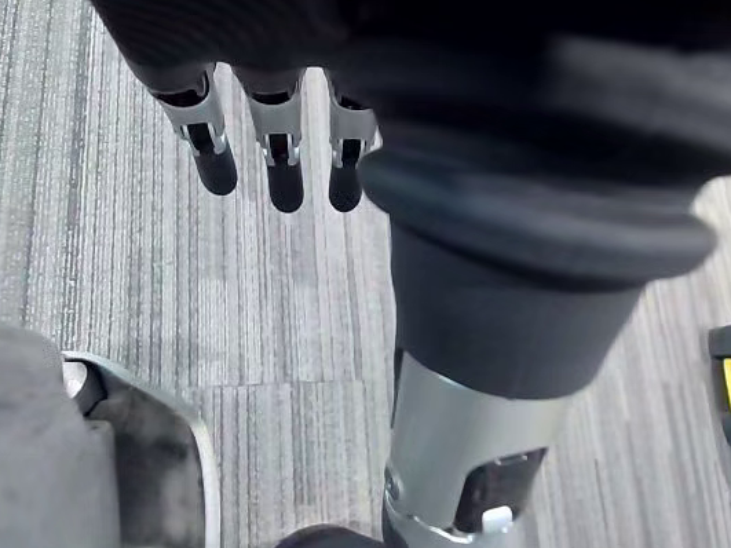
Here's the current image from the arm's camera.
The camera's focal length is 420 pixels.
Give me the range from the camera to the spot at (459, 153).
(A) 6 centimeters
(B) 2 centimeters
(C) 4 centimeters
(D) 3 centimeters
(A) 6 centimeters
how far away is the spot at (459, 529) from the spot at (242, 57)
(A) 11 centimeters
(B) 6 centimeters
(A) 11 centimeters
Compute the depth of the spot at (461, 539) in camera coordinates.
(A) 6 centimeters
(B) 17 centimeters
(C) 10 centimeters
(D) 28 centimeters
(C) 10 centimeters
